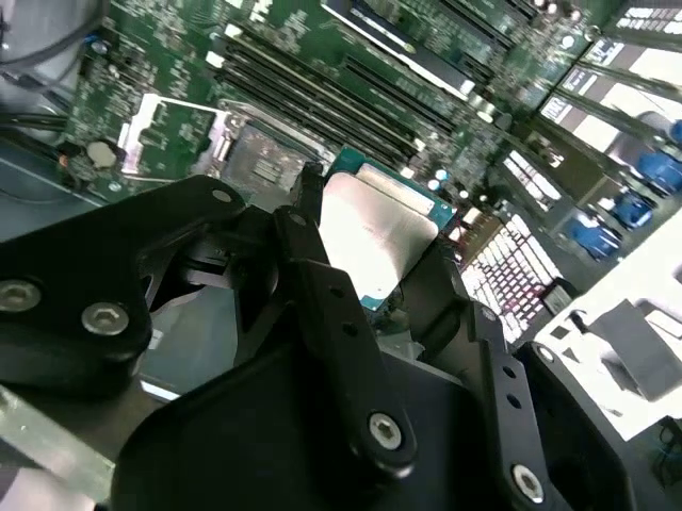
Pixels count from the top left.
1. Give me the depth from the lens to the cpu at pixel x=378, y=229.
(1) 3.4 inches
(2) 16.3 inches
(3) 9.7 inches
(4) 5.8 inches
4
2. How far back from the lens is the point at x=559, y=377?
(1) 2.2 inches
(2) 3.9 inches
2
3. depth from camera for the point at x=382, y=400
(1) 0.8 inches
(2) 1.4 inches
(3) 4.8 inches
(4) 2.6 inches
4
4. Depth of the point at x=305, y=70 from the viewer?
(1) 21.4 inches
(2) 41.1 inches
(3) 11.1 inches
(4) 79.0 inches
3
